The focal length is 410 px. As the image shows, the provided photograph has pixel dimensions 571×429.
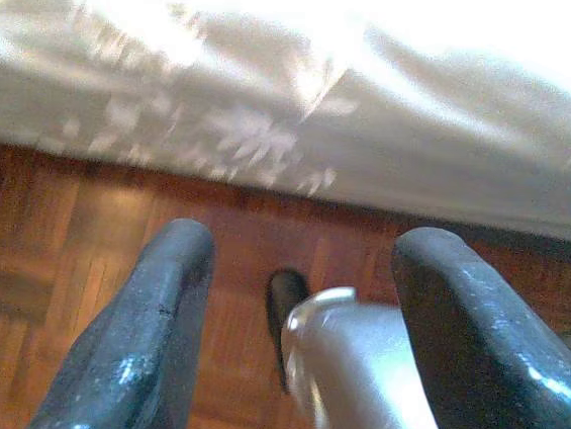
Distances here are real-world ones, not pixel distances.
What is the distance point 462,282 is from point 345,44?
235mm

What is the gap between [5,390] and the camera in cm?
63.8

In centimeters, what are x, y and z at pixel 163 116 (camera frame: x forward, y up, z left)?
(34.6, 8.3, 10.5)

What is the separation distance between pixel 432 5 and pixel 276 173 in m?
0.21

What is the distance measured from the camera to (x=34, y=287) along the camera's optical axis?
2.140 ft

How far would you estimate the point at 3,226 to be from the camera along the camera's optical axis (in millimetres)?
663

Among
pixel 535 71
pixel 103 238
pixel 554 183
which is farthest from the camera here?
pixel 103 238

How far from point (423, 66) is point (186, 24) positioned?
0.532ft

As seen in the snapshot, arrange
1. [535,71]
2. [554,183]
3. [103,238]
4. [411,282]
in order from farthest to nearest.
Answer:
[103,238]
[554,183]
[535,71]
[411,282]

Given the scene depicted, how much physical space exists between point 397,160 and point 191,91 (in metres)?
0.18

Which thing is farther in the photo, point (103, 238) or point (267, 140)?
point (103, 238)

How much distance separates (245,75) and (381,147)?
12.1 centimetres

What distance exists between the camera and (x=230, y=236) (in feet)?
2.19

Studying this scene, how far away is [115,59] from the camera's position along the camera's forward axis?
29.1 centimetres

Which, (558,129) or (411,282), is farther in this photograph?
(558,129)

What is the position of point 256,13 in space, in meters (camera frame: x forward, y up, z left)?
(0.269, 0.132, 0.020)

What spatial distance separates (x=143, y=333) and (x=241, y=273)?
2.018ft

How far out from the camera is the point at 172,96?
316mm

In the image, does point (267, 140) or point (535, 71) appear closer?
point (535, 71)

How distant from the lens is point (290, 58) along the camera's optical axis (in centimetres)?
27.9

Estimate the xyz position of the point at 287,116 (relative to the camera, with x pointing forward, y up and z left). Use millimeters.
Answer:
(316, 75, -1)

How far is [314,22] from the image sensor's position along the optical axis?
269mm

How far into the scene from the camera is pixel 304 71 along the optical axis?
282mm
